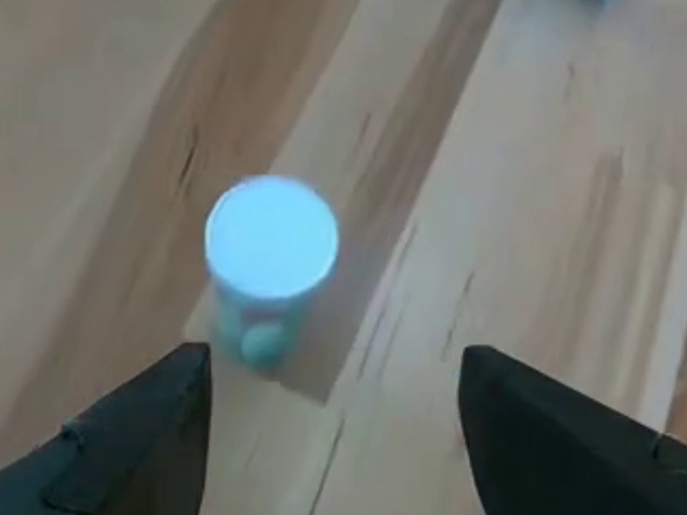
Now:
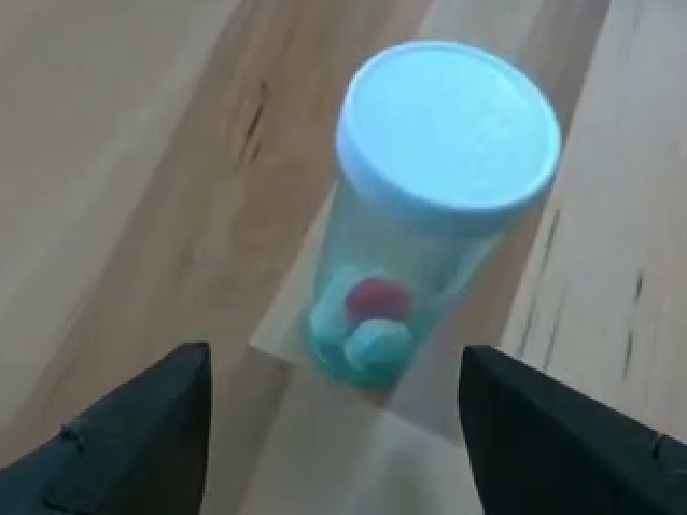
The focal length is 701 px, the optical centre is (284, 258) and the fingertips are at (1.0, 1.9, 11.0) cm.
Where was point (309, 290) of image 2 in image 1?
[216, 300]
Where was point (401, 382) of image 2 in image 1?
[282, 364]
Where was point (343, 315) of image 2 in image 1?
[239, 319]
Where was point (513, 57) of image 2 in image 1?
[395, 100]
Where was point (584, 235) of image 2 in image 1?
[435, 243]
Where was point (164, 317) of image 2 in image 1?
[124, 317]
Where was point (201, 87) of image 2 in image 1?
[148, 133]
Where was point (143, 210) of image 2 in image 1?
[105, 236]
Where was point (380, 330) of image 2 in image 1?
[263, 331]
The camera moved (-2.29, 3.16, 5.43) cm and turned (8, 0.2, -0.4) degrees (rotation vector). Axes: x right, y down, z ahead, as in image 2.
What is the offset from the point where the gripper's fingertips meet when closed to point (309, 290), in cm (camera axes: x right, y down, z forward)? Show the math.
In image 1: (216, 300)
Lens distortion: small
Without the rotation = (216, 300) rotated by (-8, -0.2, 0.4) degrees = (212, 399)
Parallax in y = 399 - 290 = 109 px
Pixels from centre = 399 - 258 = 141 px
Depth = (focal length · move down - pixels from centre · move ahead) / parallax = (701 · 3.16 - 141 · 5.43) / 109 = (2215.16 - 765.63) / 109 = 1449.53 / 109 = 13.3 cm
Right of the camera = (x - centre x) · depth / focal length = (309 - 284) · 13.3 / 701 = 0.5 cm
Down from the camera = (y - centre y) · depth / focal length = (290 - 258) · 13.3 / 701 = 0.6 cm
Offset = (right, down, depth) - fingertips = (0.5, 0.6, 13.3) - (1.0, 1.9, 11.0) = (-0.5, -1.3, 2.3) cm
Between the fingers? no
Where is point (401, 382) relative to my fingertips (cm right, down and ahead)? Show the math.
In image 1: (282, 364)
Lens distortion: small
Without the rotation = (282, 364) rotated by (-8, -0.2, 0.4) degrees = (278, 467)
Parallax in x = 278 - 401 = -123 px
Pixels from centre = 278 - 284 = -6 px
Depth = (focal length · move right - pixels from centre · move ahead) / parallax = (701 · (-2.29) - (-6) · 5.43) / (-123) = (-1605.29 - (-32.58)) / (-123) = -1572.71 / (-123) = 12.8 cm
Right of the camera = (x - centre x) · depth / focal length = (401 - 284) · 12.8 / 701 = 2.1 cm
Down from the camera = (y - centre y) · depth / focal length = (382 - 258) · 12.8 / 701 = 2.3 cm
Offset = (right, down, depth) - fingertips = (2.1, 2.3, 12.8) - (1.0, 1.9, 11.0) = (1.1, 0.4, 1.8) cm
Between the fingers? no
